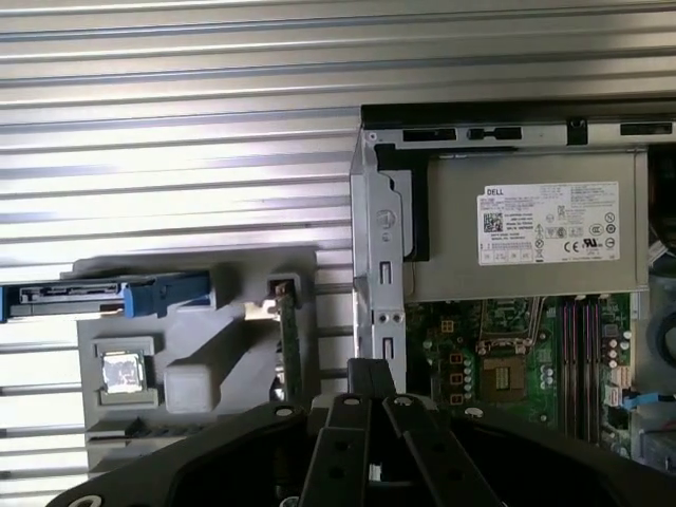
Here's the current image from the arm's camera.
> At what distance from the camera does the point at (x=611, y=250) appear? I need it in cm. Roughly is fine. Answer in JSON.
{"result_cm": 22}
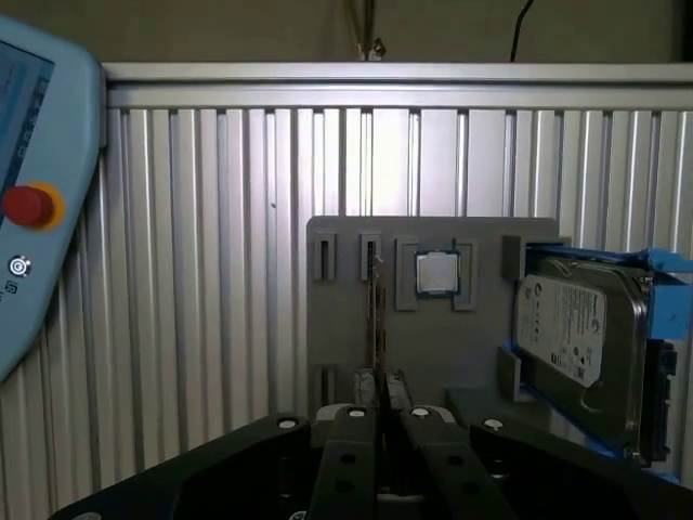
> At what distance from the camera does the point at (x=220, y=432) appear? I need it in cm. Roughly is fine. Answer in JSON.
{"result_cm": 37}
